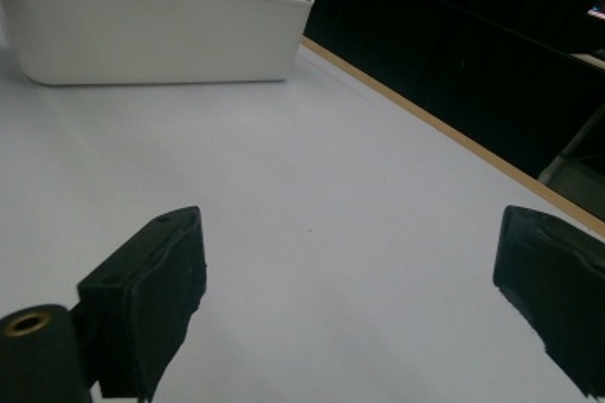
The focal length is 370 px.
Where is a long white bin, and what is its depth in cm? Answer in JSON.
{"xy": [81, 41], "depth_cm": 28.4}
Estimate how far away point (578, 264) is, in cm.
7.0
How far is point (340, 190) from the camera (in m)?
0.30
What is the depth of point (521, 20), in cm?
180.3
